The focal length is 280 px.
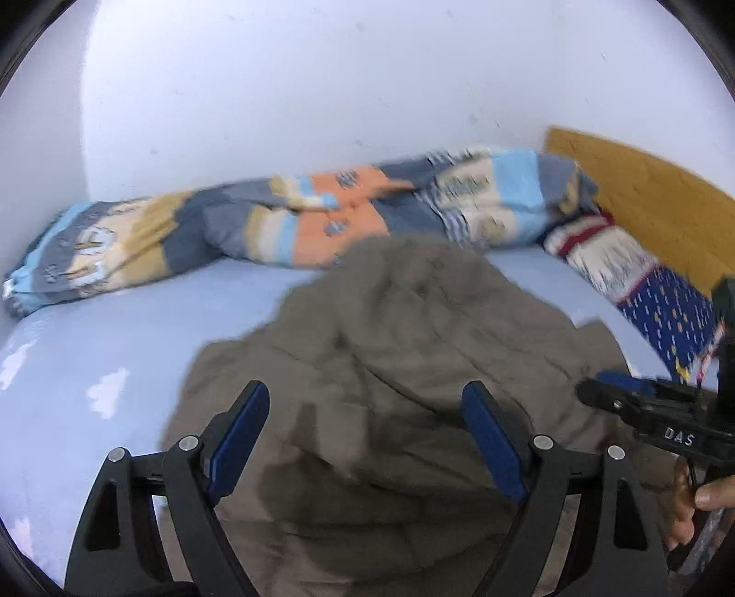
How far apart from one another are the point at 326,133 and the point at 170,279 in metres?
0.665

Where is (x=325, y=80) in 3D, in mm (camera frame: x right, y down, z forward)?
(-131, -728, 684)

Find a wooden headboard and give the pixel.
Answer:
(643, 198)

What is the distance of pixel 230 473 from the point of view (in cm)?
6.6

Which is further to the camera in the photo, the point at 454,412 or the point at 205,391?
the point at 205,391

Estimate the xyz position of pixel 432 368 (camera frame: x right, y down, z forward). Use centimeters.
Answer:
(4.0, 3.7, 16.5)

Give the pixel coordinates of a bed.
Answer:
(115, 331)

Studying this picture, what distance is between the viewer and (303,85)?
0.679 meters

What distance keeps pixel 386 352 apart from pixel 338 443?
0.206ft

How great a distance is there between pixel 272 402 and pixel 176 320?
0.306 m

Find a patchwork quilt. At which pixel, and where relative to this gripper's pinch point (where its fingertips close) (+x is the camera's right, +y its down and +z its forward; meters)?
(276, 221), offset (-0.163, -0.190, 0.343)

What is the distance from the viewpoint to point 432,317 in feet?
0.641

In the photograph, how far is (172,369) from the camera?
286mm

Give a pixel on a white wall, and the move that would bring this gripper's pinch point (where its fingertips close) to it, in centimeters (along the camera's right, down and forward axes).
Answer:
(322, 83), offset (-14.3, -75.3, 55.7)

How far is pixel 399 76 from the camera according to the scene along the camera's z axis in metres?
0.712

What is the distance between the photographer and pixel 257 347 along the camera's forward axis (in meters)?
0.213

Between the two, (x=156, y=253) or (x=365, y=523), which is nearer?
(x=365, y=523)

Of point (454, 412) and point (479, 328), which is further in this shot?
point (479, 328)

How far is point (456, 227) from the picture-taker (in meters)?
0.522

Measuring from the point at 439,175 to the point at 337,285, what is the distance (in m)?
0.526

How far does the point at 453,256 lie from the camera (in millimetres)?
222
